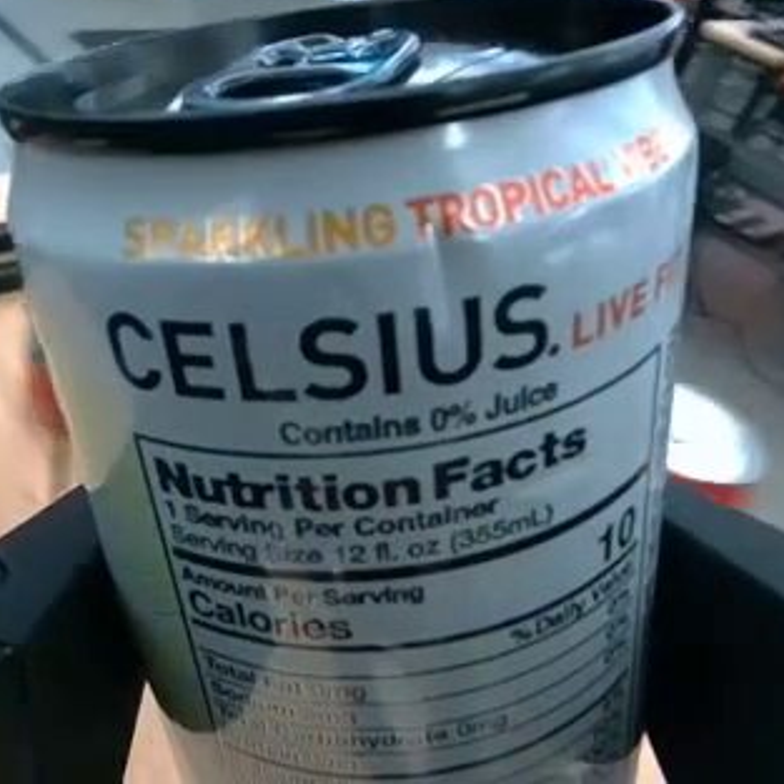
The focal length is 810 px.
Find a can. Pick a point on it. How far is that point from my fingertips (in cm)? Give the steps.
Where the fingertips would meet: at (383, 477), depth ≈ 10.9 cm
Can: at (349, 211), depth ≈ 5.0 cm
Forward = object depth - fingertip depth = 5.0 - 10.9 = -5.9 cm
Right of the fingertips ≈ -0.8 cm
Down from the fingertips ≈ -2.6 cm
Distance = sqrt(forward^2 + right^2 + down^2) = sqrt((-5.9)^2 + (-0.8)^2 + (-2.6)^2) = 6.5 cm
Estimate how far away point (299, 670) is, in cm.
6.6
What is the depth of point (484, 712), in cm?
6.7
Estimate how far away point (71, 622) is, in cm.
6.7
